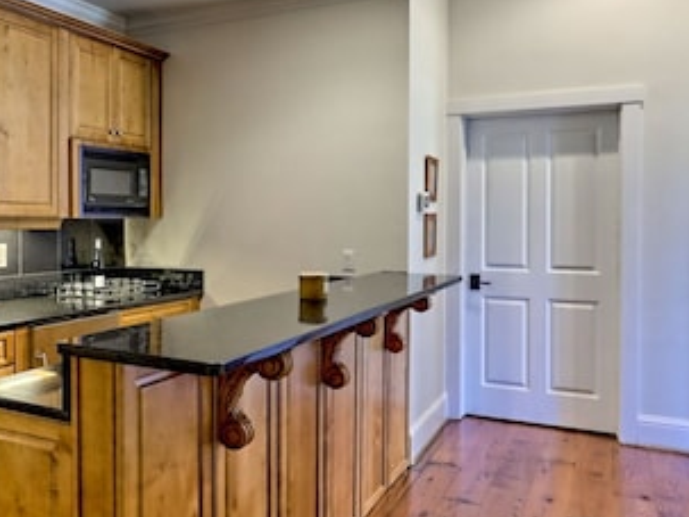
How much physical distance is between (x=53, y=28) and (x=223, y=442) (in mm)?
2733

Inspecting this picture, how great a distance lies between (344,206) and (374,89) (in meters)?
0.64

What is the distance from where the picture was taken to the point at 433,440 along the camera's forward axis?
4352 mm

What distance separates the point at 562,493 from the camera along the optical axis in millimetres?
3665

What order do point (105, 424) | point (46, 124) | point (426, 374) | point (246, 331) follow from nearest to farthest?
point (105, 424) < point (246, 331) < point (46, 124) < point (426, 374)

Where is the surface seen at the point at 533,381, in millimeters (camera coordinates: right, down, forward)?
(1140, 768, 4804)

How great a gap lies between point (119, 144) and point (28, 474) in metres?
2.86

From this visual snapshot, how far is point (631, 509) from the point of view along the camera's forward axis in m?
3.52

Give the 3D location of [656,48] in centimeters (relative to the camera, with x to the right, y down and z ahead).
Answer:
(165, -113, 435)

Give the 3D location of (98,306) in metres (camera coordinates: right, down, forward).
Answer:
(-1.24, 0.24, 3.56)

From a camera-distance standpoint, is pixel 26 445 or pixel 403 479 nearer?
pixel 26 445

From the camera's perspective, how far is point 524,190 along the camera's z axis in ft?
15.6

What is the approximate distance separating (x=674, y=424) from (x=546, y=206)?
1413mm

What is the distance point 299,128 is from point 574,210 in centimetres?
173

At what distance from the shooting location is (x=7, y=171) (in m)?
3.39

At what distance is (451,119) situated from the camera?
474cm

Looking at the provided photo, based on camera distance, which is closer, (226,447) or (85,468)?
(85,468)

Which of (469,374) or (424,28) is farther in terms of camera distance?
(469,374)

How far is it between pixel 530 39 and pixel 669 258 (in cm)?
146

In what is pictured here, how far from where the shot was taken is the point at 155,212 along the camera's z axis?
4.50 m

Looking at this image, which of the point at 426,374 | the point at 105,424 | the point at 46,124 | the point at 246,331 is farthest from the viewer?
the point at 426,374

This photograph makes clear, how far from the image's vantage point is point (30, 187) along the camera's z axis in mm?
3527

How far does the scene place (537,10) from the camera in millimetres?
4527
